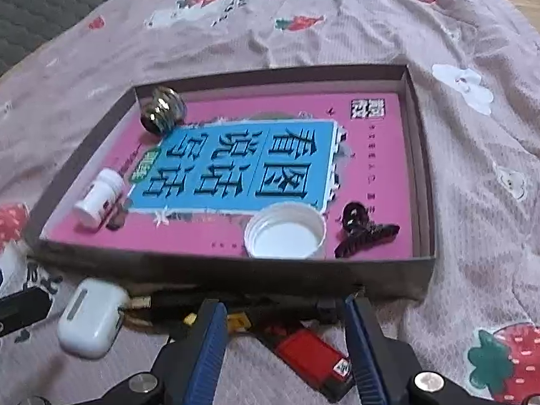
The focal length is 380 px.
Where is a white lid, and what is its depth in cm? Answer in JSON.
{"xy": [286, 231], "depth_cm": 24.0}
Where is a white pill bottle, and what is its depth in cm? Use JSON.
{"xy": [100, 199], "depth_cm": 27.9}
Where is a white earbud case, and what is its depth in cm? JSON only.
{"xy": [90, 319], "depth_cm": 22.3}
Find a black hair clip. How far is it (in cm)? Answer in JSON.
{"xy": [365, 233], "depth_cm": 22.6}
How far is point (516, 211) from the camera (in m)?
0.247
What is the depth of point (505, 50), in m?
0.368
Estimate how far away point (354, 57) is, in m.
0.433
